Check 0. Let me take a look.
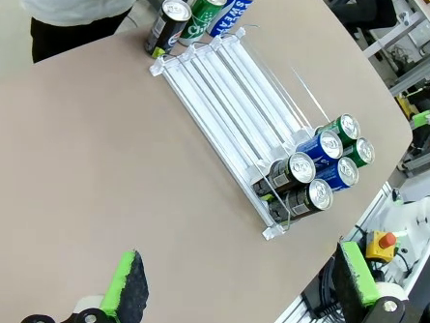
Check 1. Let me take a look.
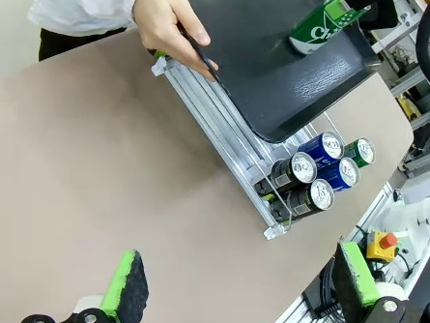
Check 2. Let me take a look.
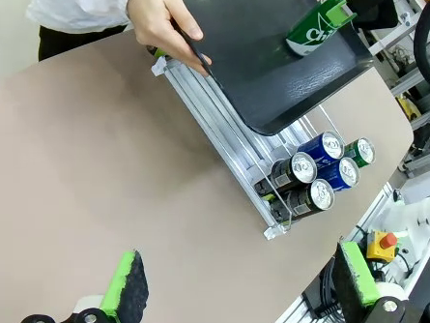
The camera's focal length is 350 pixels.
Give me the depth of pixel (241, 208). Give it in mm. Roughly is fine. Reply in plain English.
The photo places pixel (241, 208) at a depth of 612mm.
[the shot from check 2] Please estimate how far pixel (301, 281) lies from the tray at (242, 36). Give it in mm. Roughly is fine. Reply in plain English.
As the crow flies, pixel (301, 281) to the tray at (242, 36) is 448mm.
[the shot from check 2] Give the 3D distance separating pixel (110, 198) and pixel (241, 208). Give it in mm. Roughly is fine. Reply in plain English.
A string stretched from pixel (110, 198) to pixel (241, 208) would measure 228mm.
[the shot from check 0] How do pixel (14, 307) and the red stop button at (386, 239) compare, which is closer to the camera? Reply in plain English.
Between pixel (14, 307) and the red stop button at (386, 239), the one more in the foreground is pixel (14, 307).
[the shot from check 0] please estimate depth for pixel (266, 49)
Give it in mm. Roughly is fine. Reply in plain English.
The z-distance from the camera to pixel (266, 49) is 788mm.
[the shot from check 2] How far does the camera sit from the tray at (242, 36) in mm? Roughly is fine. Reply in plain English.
The tray at (242, 36) appears at a camera distance of 501mm.
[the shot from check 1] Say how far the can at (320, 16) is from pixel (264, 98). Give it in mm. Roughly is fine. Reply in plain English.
Measured in 3D, the distance from the can at (320, 16) to pixel (264, 98) is 144mm.
